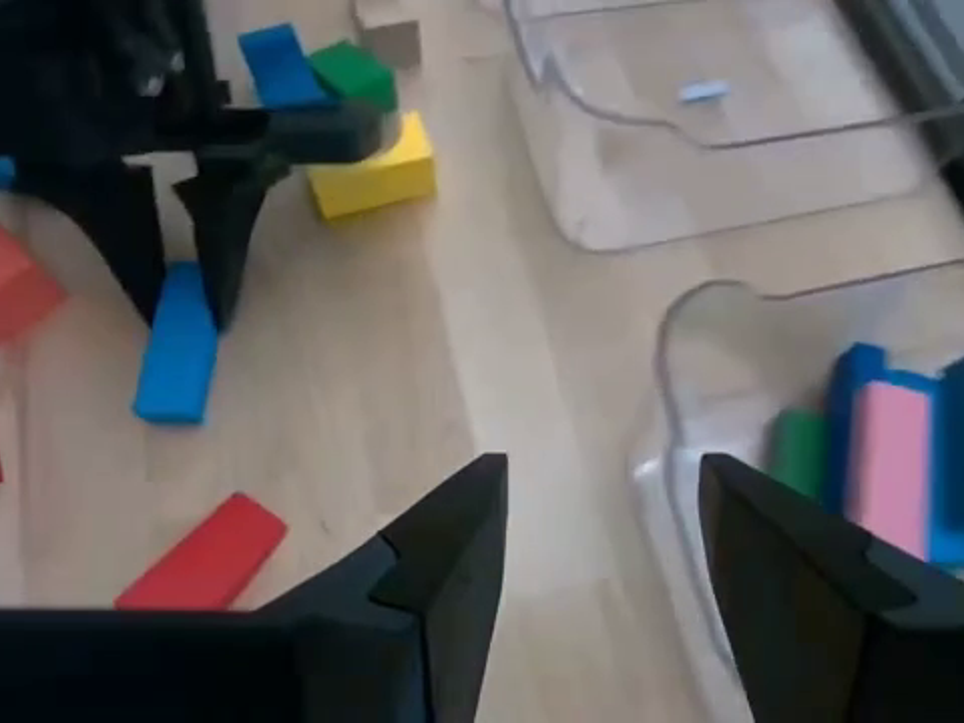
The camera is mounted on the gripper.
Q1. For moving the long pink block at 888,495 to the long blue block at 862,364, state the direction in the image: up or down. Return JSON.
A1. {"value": "up"}

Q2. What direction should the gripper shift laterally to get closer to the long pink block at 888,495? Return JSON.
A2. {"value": "right"}

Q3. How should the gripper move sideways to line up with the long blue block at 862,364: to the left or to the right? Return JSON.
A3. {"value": "right"}

